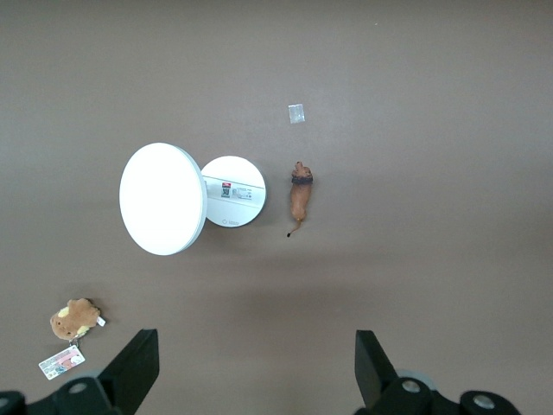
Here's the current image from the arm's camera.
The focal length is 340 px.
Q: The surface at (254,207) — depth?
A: 0.553 metres.
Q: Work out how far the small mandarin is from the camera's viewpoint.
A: Not in the image.
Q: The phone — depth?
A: Not in the image.
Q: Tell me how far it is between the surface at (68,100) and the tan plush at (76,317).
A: 0.380 metres.
